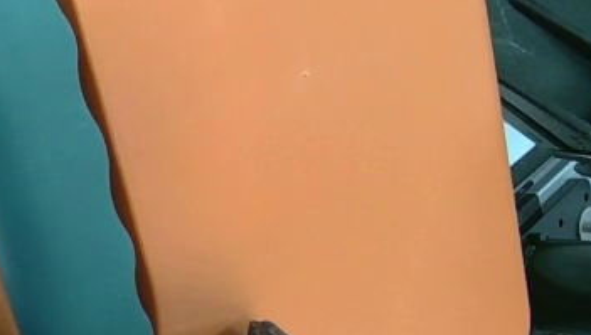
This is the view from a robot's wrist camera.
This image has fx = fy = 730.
Give me the range from the camera to pixel (317, 14).
~163 mm
From the camera, how far is pixel (236, 19)?
~147 mm
Pixel (376, 51) to pixel (41, 164), how far?
~89 mm
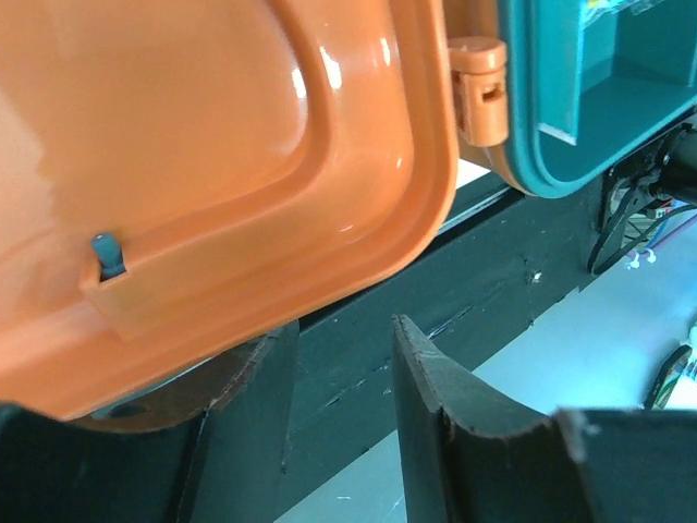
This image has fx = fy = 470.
Give me the range from the camera to pixel (114, 196).
~110 mm
From the camera, how far is pixel (156, 406)?
~75 mm
Pixel (10, 44) to pixel (502, 349), how far?
~381 mm
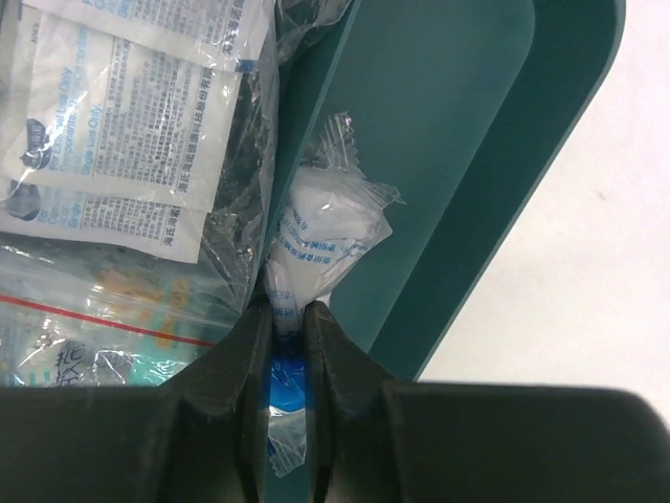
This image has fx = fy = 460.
Give me the range from the camera to pixel (332, 333).
~107 mm
From the camera, how far is pixel (13, 358)?
~118 mm
Pixel (257, 117) to pixel (416, 233), how far?
~80 mm
